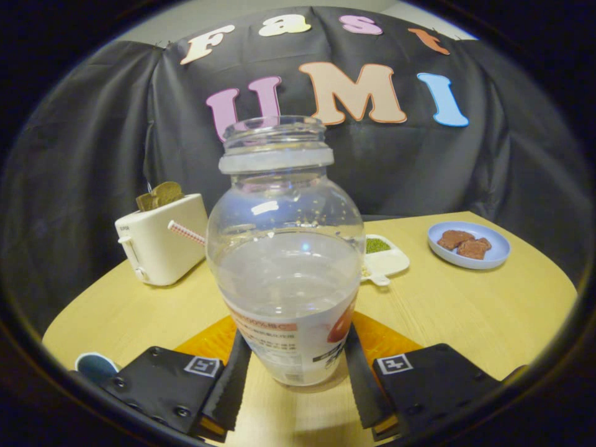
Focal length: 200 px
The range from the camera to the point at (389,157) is 59.5 cm.
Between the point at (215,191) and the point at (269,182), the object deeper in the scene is the point at (215,191).
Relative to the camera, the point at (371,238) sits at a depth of 39.8 cm.
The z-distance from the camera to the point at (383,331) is 9.8 cm.
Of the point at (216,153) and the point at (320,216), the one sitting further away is the point at (216,153).
